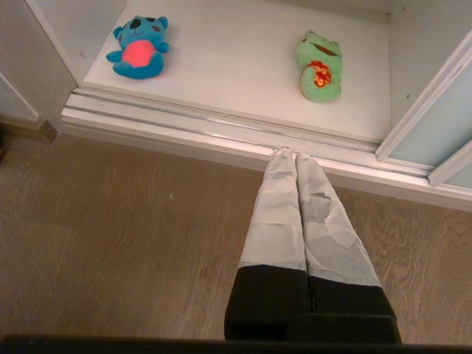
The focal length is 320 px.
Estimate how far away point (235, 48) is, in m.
0.854
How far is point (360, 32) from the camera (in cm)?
93.4
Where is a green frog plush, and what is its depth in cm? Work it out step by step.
Position in the image: (318, 50)
Edge pixels: (316, 34), (325, 101)
Span in pixels = sqrt((325 - 316)^2 + (101 - 34)^2) = 68 px
True span ≈ 17.0 cm
Distance = focal length * true span / span in pixels = 320 * 17.0 / 68 = 80.0 cm
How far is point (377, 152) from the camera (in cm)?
75.4
